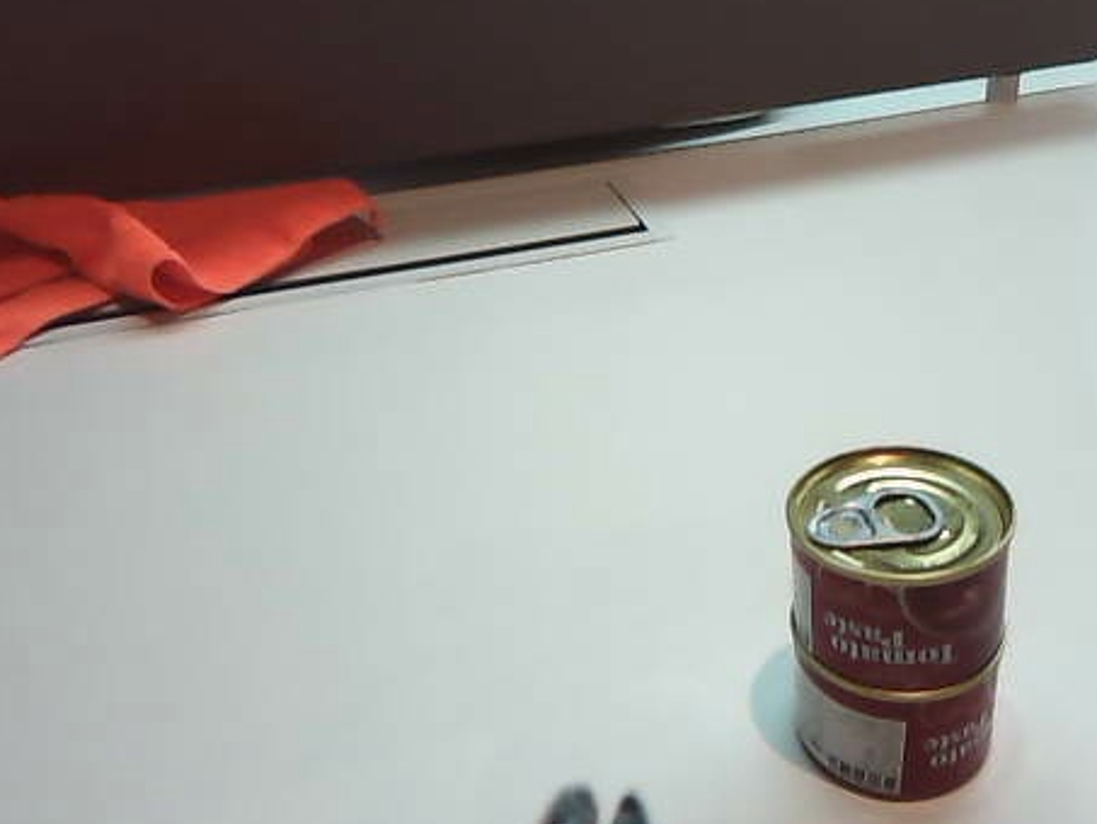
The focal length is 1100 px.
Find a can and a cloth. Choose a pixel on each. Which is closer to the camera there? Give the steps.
Can: at (899, 531), depth ≈ 25.6 cm
Cloth: at (1, 265), depth ≈ 59.4 cm
Comparison: 25.6 < 59.4
Answer: can
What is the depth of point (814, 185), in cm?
68.2
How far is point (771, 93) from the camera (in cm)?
75.1
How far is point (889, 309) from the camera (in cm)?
52.5
